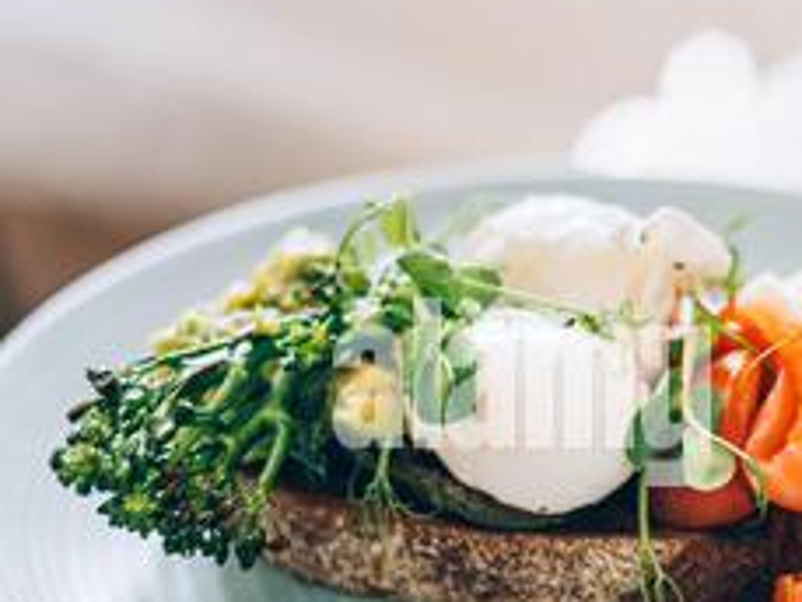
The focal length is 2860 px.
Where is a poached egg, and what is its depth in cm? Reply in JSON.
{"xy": [600, 253], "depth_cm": 62.7}
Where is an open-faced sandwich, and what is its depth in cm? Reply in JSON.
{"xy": [572, 435], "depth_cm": 59.5}
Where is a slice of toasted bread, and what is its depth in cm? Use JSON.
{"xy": [583, 558], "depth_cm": 59.9}
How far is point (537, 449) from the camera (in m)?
0.60
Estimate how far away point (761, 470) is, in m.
0.59
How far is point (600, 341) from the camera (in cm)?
60.5
